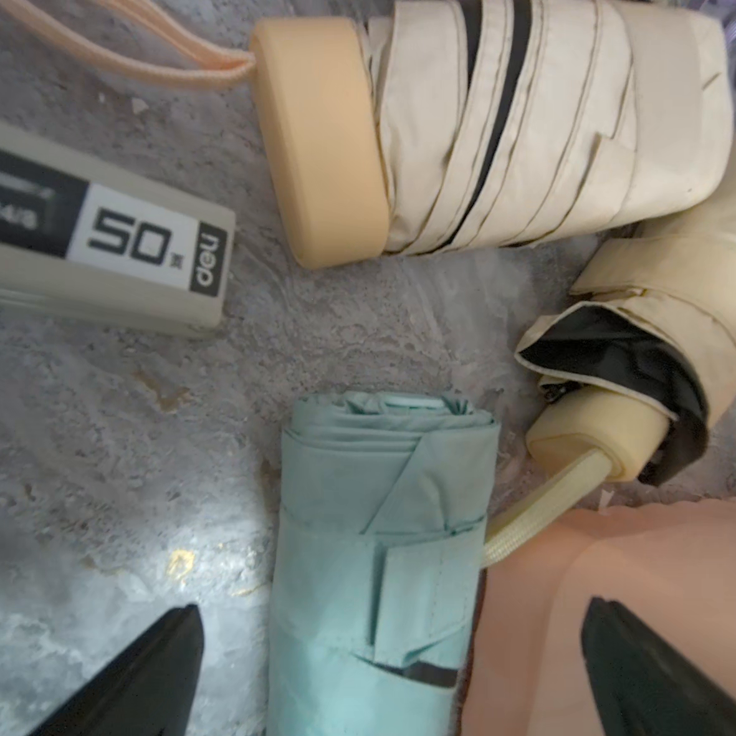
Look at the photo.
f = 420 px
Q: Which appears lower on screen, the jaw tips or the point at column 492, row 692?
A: The point at column 492, row 692.
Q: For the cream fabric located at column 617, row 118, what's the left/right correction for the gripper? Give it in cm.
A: Right: 6.5 centimetres.
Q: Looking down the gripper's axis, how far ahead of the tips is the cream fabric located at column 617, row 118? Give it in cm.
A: About 7.9 centimetres.
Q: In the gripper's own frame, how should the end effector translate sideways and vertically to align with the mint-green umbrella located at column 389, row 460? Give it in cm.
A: Left: 0.1 centimetres, up: 2.3 centimetres.
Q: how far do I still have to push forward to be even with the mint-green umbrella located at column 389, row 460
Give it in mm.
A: About 25 millimetres.
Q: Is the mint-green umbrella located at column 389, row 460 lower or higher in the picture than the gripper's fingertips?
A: Higher.
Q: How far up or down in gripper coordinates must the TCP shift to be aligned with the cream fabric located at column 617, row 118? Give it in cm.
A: Up: 9.7 centimetres.
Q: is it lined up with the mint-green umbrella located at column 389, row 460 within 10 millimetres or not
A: No.
